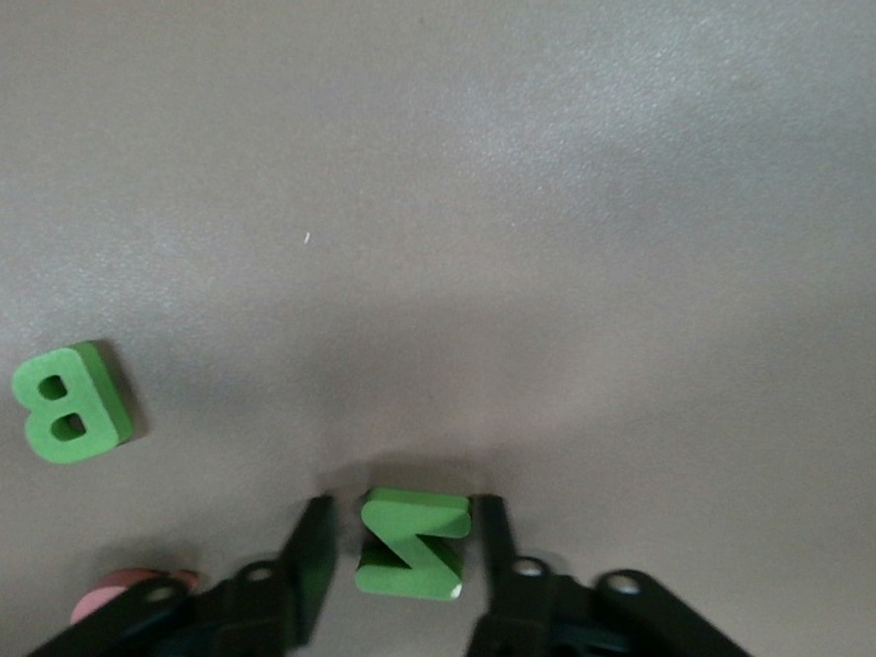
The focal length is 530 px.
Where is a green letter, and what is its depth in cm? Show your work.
Position in the image: (77, 420)
Opposite edges: (46, 353), (90, 457)
Span in pixels = sqrt((90 - 46)**2 + (457 - 353)**2) = 113 px
Actual span ~ 3.1 cm
Depth = focal length * actual span / span in pixels = 530 * 3.1 / 113 = 14.5 cm
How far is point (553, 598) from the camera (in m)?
0.106
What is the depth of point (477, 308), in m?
0.147
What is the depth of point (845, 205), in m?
0.142
